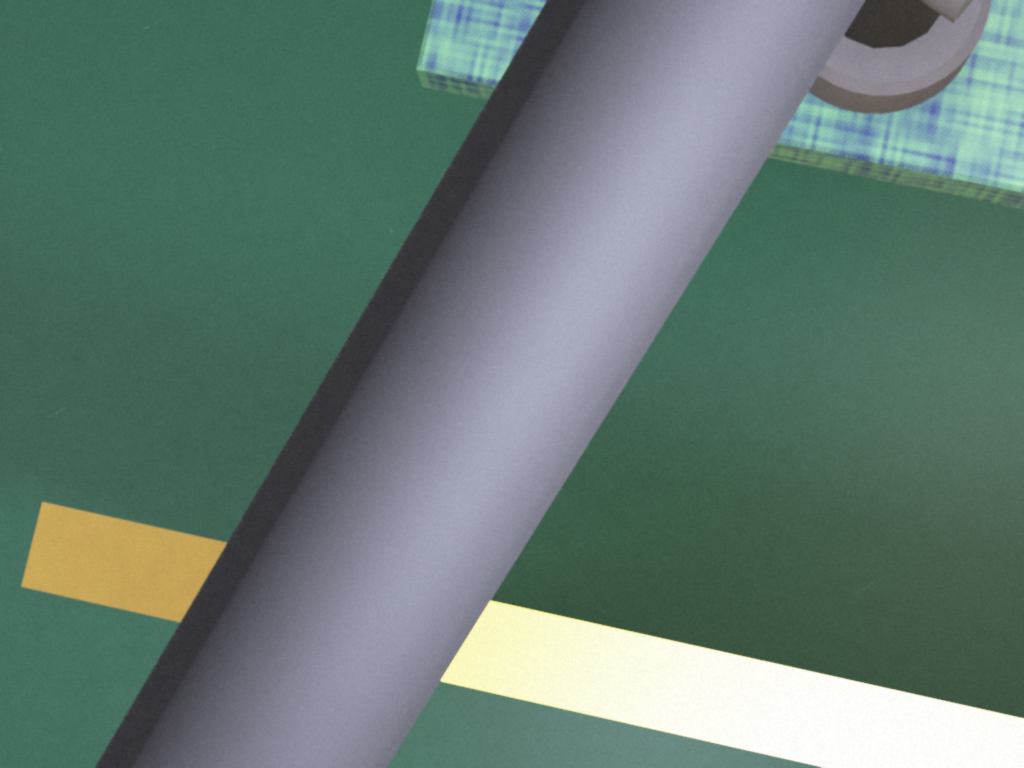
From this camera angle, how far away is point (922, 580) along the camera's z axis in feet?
4.94

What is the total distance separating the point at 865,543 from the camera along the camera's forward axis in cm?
151.2

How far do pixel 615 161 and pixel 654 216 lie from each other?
1.2 centimetres

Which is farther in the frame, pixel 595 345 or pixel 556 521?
pixel 556 521

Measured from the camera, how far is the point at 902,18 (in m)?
0.77

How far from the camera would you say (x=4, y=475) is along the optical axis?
1.55 meters

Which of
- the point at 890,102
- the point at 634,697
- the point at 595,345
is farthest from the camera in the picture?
the point at 890,102

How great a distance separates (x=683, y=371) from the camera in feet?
5.03

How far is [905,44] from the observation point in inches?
31.71

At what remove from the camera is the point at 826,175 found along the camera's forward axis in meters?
1.55

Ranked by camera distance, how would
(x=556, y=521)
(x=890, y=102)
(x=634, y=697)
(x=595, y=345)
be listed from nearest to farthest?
(x=595, y=345) < (x=634, y=697) < (x=890, y=102) < (x=556, y=521)

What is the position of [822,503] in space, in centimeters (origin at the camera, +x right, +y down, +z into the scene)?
(22.2, 8.5, 151.7)

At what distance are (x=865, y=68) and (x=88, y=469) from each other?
881 mm

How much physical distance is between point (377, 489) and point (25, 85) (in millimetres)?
1277

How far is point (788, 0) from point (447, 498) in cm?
10.5

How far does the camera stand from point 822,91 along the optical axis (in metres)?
0.82

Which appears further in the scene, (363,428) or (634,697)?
(634,697)

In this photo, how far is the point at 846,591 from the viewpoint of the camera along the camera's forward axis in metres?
1.51

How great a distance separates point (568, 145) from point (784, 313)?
3.894 feet

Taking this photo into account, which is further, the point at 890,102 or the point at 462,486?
the point at 890,102

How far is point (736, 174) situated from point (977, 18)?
0.47 metres

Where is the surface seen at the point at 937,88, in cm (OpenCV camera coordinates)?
(16.5, -11.4, 82.2)

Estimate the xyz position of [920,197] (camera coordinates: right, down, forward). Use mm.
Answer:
(297, -136, 1542)
